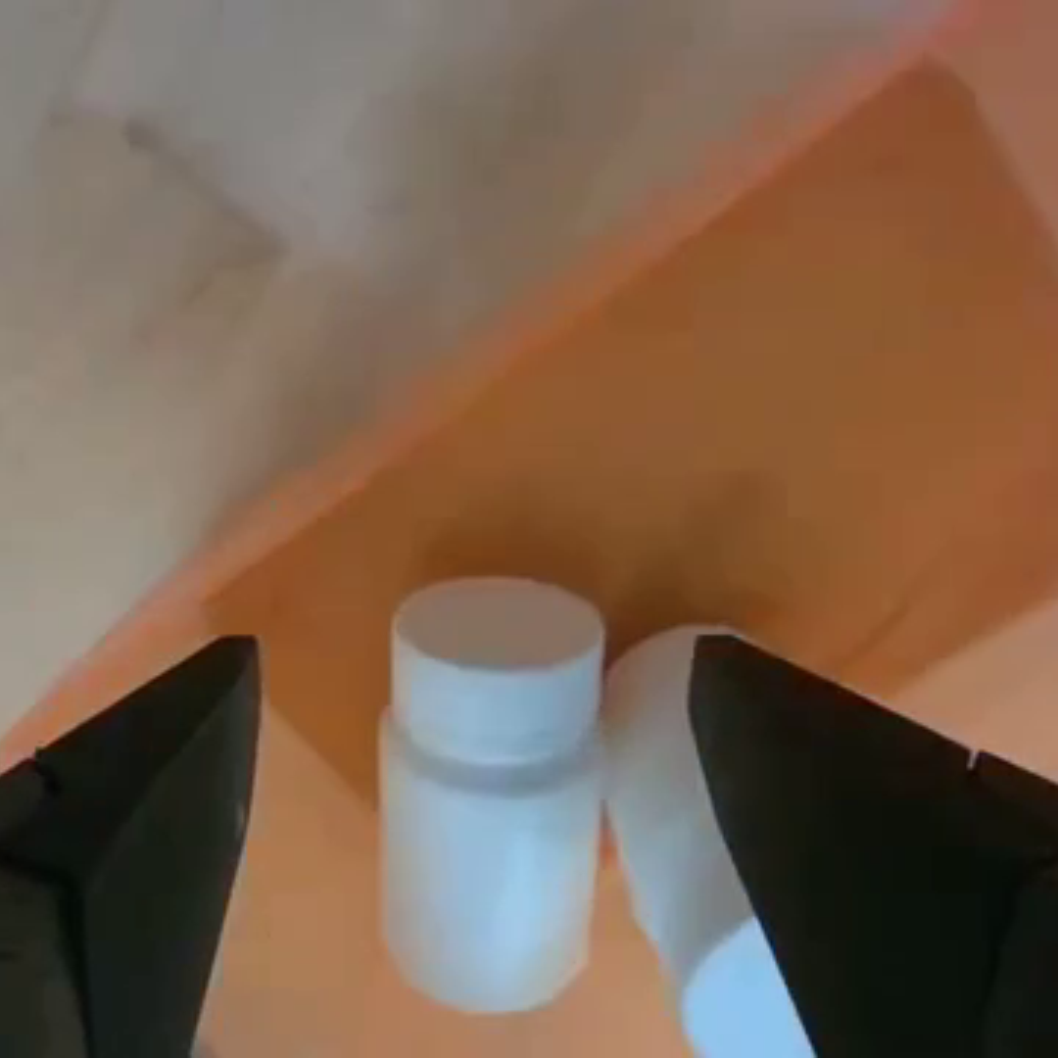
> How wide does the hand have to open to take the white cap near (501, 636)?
3.3 centimeters
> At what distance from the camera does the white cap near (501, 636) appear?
15.4 centimeters
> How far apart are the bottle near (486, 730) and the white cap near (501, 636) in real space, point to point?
1.5 centimeters
